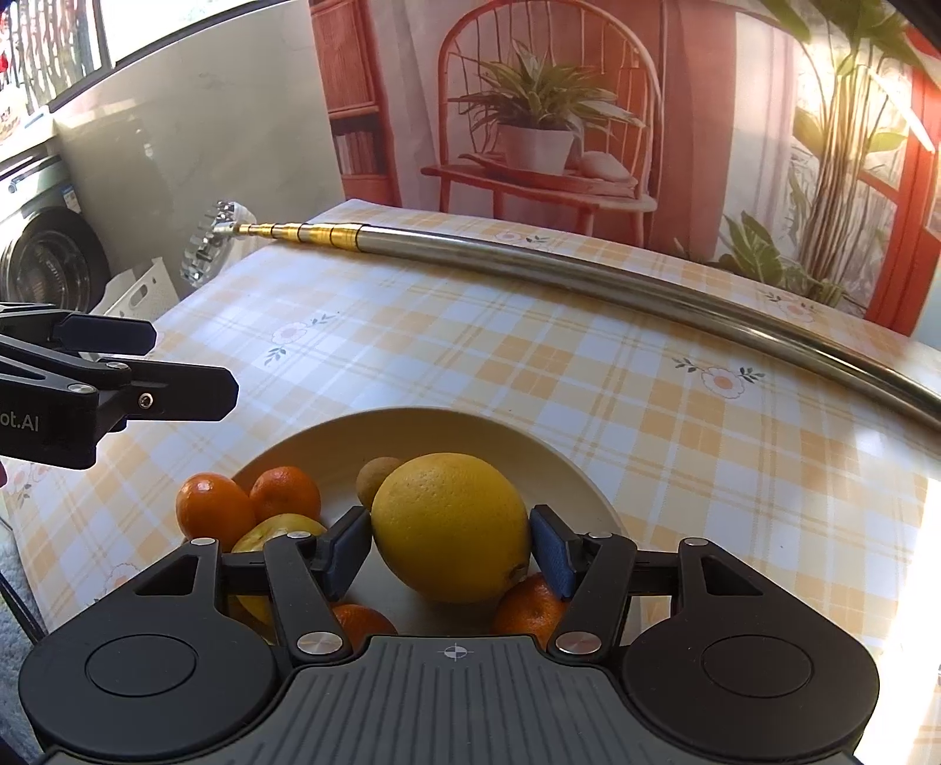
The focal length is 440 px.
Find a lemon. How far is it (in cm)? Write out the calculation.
Location: (449, 521)
Opposite edges: (372, 528), (528, 528)
Size in the image = 528 - 372 = 156 px
Physical size ≈ 4.5 cm
Depth = focal length * physical size / size in the image = 440 * 4.5 / 156 = 12.7 cm
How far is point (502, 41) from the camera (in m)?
0.532
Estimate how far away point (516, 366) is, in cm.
27.7
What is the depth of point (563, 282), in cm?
32.5
